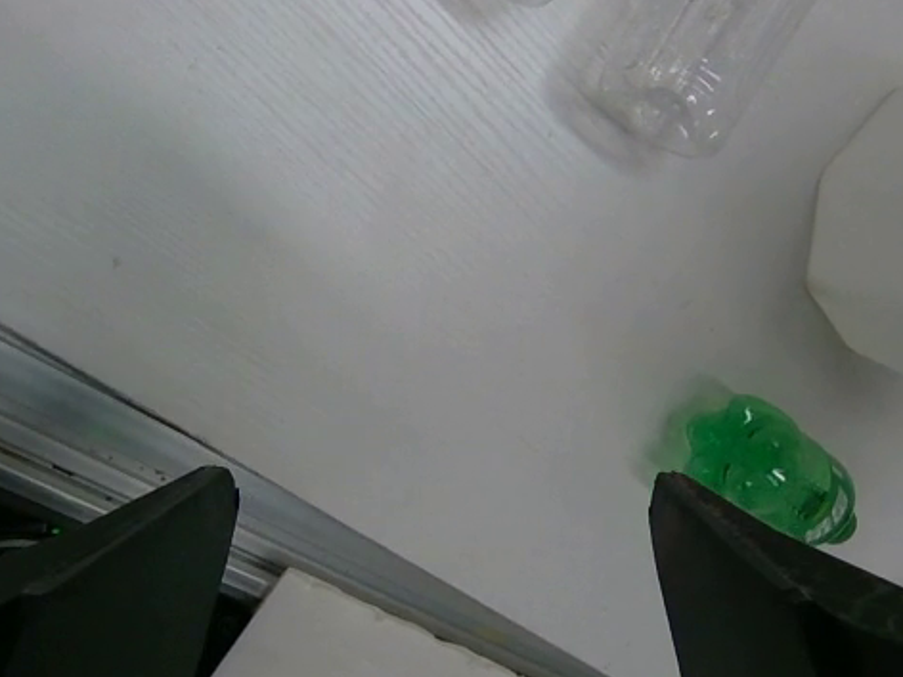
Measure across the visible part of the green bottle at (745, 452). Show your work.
Actual size ≈ 11.7 cm
Edge pixels: (673, 415), (854, 509)
Size in the image = √((854 - 673)² + (509 - 415)²) = 204 px
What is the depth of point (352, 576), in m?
0.395
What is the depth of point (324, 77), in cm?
30.9
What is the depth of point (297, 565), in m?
0.381
